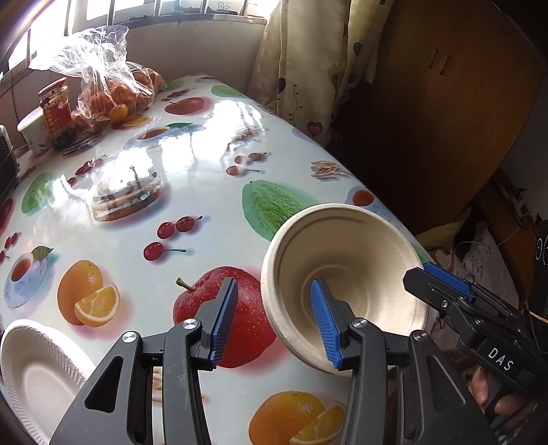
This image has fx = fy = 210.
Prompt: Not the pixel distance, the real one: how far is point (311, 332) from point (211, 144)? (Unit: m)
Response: 0.269 m.

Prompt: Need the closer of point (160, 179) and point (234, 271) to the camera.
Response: Point (234, 271).

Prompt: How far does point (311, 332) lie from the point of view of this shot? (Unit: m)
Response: 0.140 m.

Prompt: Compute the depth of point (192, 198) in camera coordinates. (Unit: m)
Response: 0.216 m.

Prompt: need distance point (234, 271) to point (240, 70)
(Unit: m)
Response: 0.706 m.

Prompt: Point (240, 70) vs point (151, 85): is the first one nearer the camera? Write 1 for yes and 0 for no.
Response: 0

